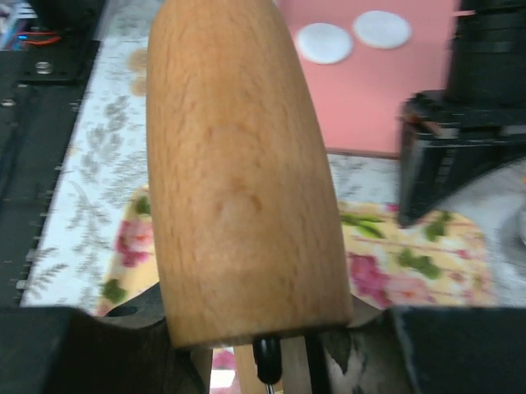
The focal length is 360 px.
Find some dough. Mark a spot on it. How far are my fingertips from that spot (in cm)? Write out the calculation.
Where the fingertips would meet: pixel (247, 244), depth ≈ 14.9 cm
Dough: pixel (382, 29), depth ≈ 40.6 cm
Forward = object depth - fingertip depth = 40.6 - 14.9 = 25.7 cm
Right of the fingertips ≈ 15.4 cm
Down from the fingertips ≈ -21.6 cm
Straight-line distance = √(forward² + right² + down²) = √(25.7² + 15.4² + (-21.6)²) = 36.9 cm
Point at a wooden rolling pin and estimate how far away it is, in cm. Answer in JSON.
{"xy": [249, 233], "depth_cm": 5.7}
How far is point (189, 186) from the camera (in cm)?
6.1
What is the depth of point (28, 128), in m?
0.365
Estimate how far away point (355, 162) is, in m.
0.337
